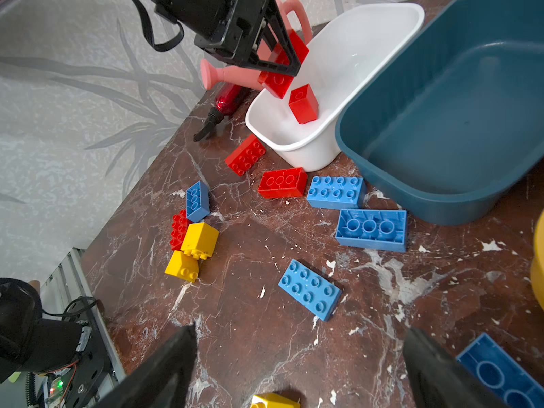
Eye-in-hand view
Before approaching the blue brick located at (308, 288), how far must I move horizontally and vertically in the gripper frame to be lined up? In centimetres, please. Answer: Right: 1.4 cm / down: 8.9 cm.
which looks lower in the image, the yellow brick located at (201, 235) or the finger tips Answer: The finger tips.
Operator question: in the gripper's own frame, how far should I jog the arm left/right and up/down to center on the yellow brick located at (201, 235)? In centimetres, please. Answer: Left: 13.1 cm / down: 9.4 cm.
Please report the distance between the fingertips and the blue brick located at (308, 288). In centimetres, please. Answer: 14.4 cm.
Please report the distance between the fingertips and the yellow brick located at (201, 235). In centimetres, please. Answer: 26.7 cm.
